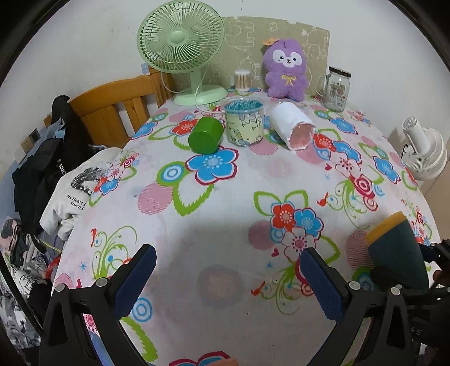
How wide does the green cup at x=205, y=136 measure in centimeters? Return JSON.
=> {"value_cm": 5.0}
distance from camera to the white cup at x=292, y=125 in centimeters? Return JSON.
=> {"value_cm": 24.7}
